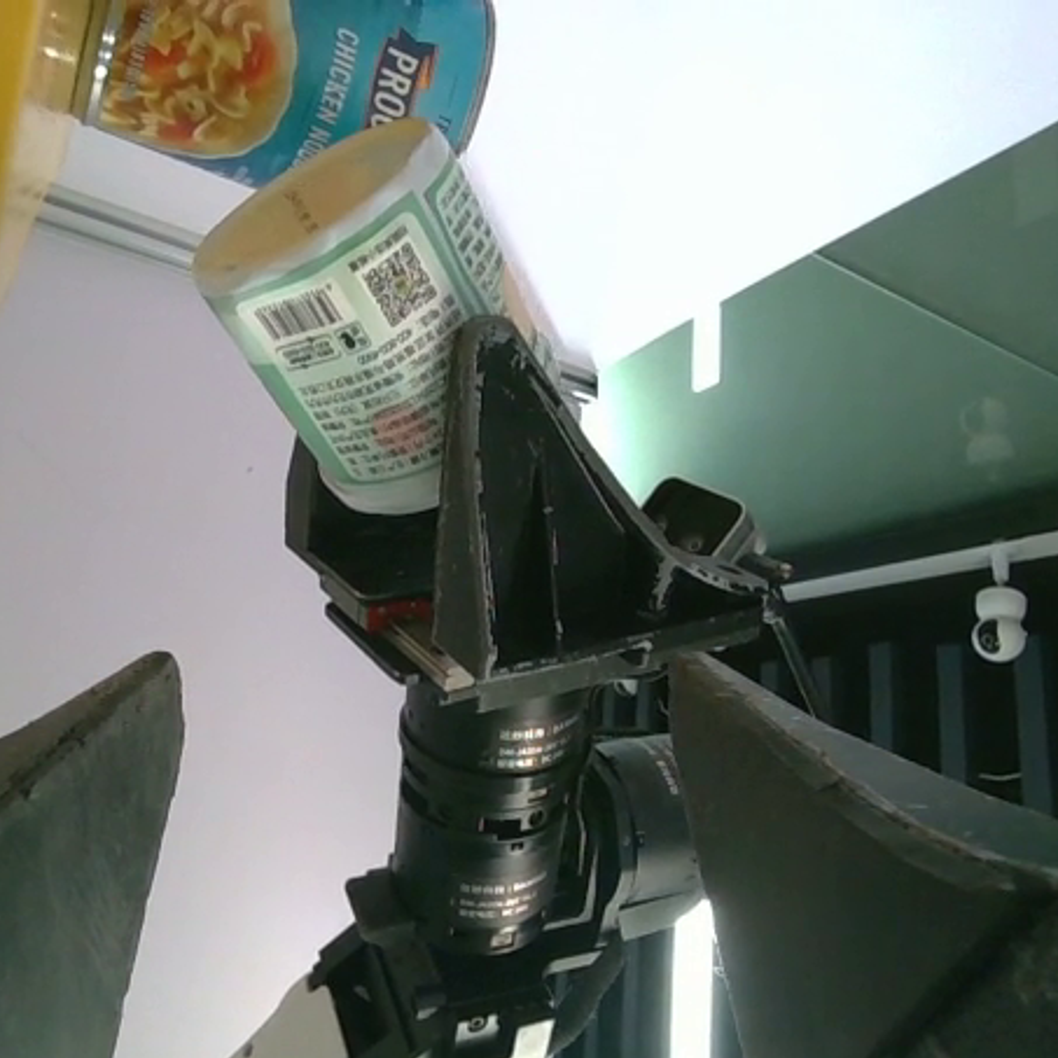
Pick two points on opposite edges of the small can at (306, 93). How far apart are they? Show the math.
Actual span ≈ 12.0 cm
Opposite edges: (78, 93), (482, 93)
Apparent span = 482 - 78 = 404 px
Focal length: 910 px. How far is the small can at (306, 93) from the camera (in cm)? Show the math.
Depth = focal length * actual span / apparent span = 910 * 12.0 / 404 = 27.0 cm
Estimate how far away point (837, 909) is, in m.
0.087
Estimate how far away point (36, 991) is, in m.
0.094
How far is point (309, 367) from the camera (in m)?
0.204
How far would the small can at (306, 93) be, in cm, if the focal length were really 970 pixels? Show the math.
Depth = focal length * actual span / apparent span = 970 * 12.0 / 404 = 28.8 cm
